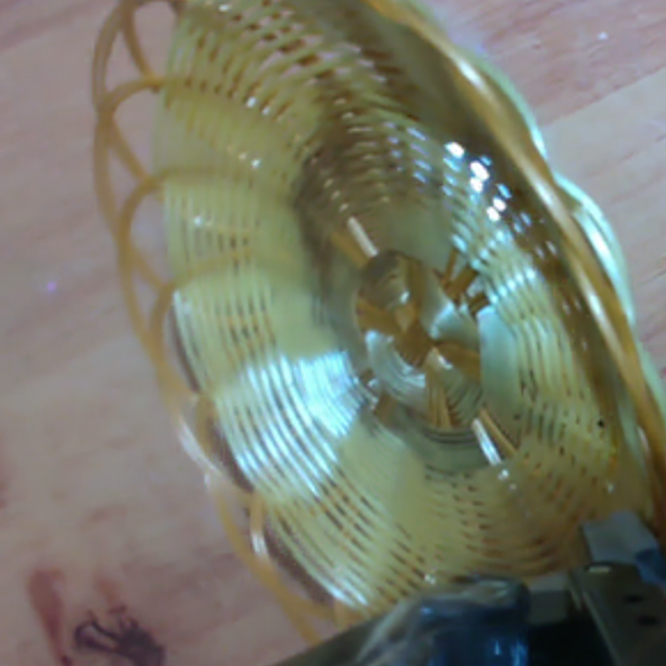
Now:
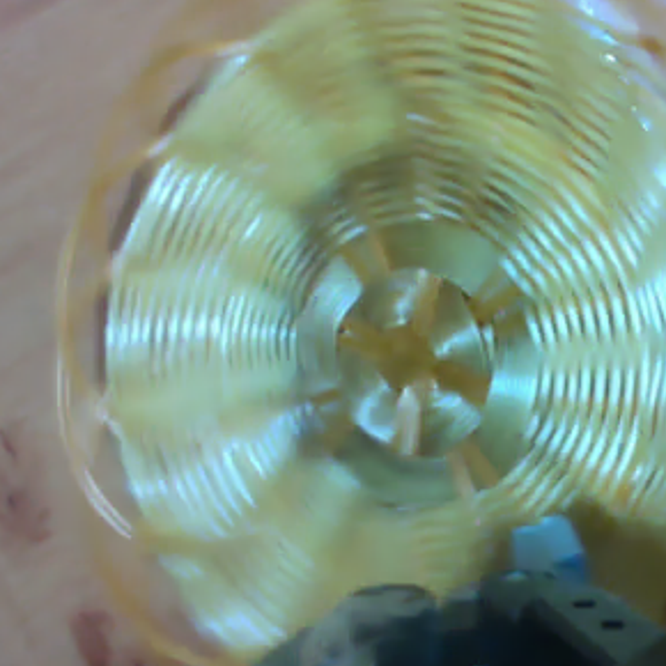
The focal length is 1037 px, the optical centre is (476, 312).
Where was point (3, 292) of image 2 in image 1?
out of view
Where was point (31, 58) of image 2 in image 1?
[2, 85]
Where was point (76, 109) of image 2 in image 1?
[43, 128]
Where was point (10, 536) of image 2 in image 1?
out of view
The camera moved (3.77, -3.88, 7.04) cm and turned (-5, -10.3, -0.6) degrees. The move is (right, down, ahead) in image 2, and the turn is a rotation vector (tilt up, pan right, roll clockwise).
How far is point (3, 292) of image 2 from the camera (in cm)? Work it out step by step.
In image 1: out of view, so can't triangulate
Estimated depth ≈ 33.6 cm
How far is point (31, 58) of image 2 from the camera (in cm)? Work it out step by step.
In image 1: (2, 85)
Lens distortion: small
Corrected for the turn = (2, 85) rotated by (5, 10.3, 0.6) degrees = (207, 1)
Disparity in x = 207 − 31 = 176 px
Pixels from centre = 207 − 476 = -269 px
Depth = (focal length × move right − pixels from centre × move ahead) / disparity = (1037 × 3.77 − (-269) × 7.04) / 176 = (3909.49 − (-1893.76)) / 176 = 5803.25 / 176 = 33.0 cm
